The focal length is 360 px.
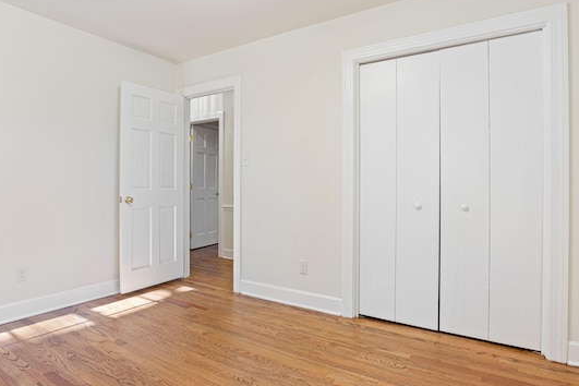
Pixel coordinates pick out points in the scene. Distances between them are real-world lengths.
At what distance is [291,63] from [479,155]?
5.82ft

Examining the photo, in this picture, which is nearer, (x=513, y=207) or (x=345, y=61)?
(x=513, y=207)

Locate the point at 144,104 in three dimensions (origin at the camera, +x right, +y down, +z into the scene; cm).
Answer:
(-151, -92, 364)

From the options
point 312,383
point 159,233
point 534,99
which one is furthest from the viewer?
point 159,233

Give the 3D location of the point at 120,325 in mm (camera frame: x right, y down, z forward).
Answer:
(-1316, 1029, 2689)

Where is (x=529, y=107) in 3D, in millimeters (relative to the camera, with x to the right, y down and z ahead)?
(1551, -554, 2398)

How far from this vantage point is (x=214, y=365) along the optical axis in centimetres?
210

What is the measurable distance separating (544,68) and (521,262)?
1.25 metres

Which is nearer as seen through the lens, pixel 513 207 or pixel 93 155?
pixel 513 207

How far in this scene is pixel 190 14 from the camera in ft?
9.71

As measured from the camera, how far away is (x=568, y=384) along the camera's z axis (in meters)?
2.00

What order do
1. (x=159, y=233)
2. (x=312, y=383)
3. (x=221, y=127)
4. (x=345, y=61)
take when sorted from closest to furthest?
(x=312, y=383) < (x=345, y=61) < (x=159, y=233) < (x=221, y=127)

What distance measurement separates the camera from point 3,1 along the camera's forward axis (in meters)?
2.70

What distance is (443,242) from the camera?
2695mm

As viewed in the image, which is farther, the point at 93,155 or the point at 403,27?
the point at 93,155

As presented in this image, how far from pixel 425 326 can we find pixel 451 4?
2.36 metres

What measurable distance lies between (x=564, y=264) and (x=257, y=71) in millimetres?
2872

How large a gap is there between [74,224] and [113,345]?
1.38 m

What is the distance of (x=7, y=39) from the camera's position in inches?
108

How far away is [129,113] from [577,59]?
140 inches

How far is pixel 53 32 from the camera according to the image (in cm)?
304

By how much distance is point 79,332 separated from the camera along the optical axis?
8.39 feet

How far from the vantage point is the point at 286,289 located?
3.33 meters
